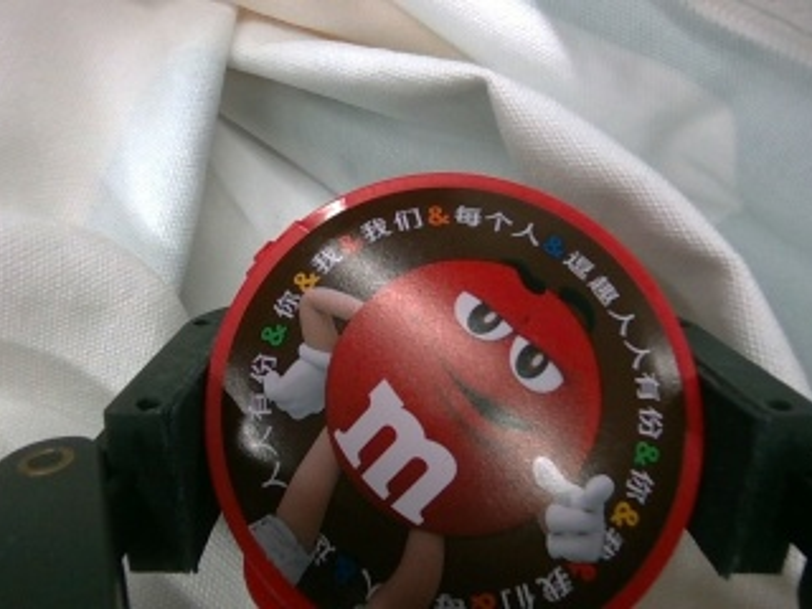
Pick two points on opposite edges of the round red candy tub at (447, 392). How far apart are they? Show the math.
Actual size ~ 6.5 cm
Edges: (209, 392), (696, 392)
Apparent size = 696 - 209 = 487 px
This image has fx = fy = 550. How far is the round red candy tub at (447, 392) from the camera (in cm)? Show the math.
Depth = focal length * actual size / apparent size = 550 * 6.5 / 487 = 7.3 cm
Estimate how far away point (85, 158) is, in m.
0.12
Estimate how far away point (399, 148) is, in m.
0.15
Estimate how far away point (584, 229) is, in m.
0.08
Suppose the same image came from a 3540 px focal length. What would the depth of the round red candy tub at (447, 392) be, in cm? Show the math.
Depth = focal length * actual size / apparent size = 3540 * 6.5 / 487 = 47.2 cm
